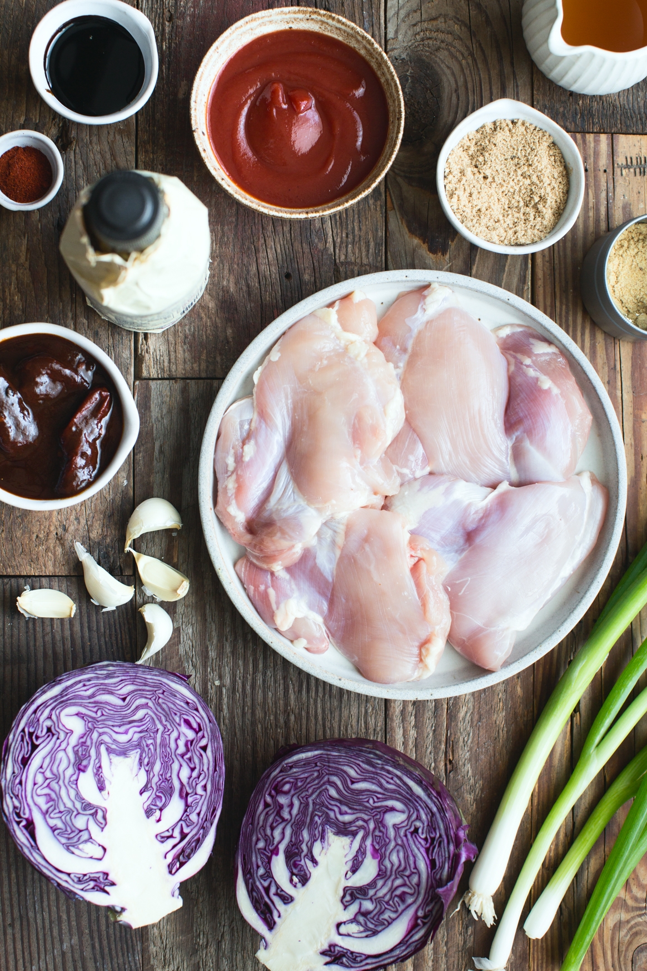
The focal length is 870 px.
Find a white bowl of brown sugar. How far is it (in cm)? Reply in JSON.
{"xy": [511, 178], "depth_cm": 51.2}
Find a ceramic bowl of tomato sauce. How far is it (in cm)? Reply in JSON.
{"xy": [296, 112], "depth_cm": 48.0}
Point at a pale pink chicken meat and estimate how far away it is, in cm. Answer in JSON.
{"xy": [308, 434], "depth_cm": 49.5}
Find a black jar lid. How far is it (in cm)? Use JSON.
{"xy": [124, 213], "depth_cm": 41.0}
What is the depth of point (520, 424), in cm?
51.2
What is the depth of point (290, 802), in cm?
49.4
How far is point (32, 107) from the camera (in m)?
0.53
